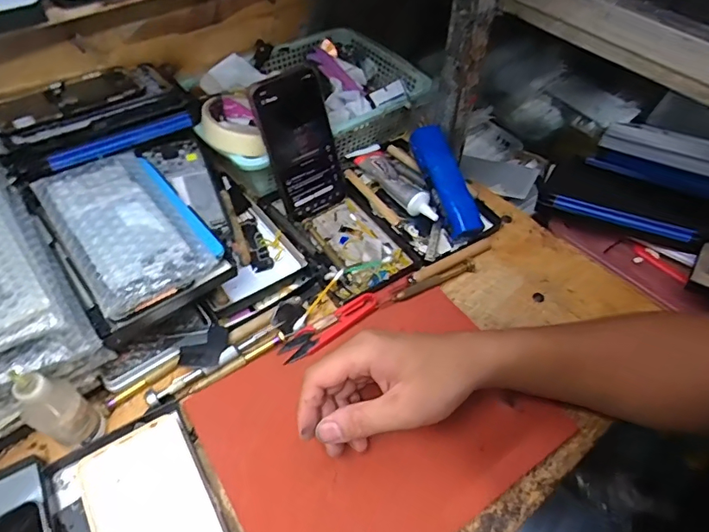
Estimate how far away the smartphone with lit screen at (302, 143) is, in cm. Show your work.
Edges: (279, 72), (322, 212)
True size parallel to the image plane: about 15.2 cm
Size in the image = sqrt((322 - 279)^2 + (212 - 72)^2) = 146 px
Focal length: about 490 px
Depth = focal length * true size / size in the image = 490 * 15.2 / 146 = 51.0 cm
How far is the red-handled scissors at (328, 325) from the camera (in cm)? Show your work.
Edges: (280, 353), (377, 299)
True size parallel to the image plane: about 10.3 cm
Size in the image = sqrt((377 - 280)^2 + (353 - 299)^2) = 111 px
Depth = focal length * true size / size in the image = 490 * 10.3 / 111 = 45.5 cm
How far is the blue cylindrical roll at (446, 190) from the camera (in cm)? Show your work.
Edges: (421, 126), (470, 238)
True size parallel to the image plane: about 13.4 cm
Size in the image = sqrt((470 - 421)^2 + (238 - 126)^2) = 122 px
Depth = focal length * true size / size in the image = 490 * 13.4 / 122 = 53.8 cm
